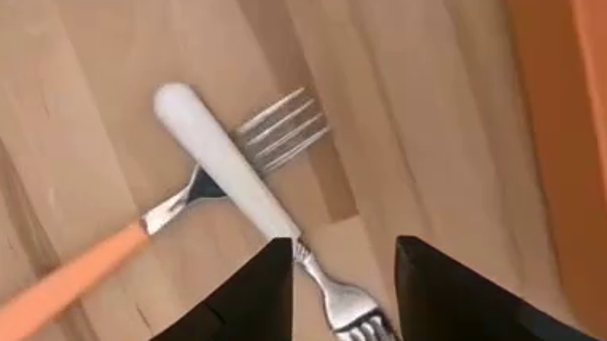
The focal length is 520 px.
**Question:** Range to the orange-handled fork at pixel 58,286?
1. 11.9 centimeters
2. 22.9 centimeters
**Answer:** 2.

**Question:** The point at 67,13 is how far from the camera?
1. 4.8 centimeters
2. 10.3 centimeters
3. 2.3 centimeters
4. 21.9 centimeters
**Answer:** 4.

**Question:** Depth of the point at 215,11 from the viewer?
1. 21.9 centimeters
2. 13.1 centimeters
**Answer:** 1.

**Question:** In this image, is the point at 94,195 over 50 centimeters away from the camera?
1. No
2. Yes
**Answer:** 1.

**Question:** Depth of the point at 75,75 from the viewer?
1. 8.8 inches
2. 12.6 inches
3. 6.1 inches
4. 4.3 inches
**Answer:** 1.

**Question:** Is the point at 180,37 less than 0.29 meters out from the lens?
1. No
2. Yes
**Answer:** 2.

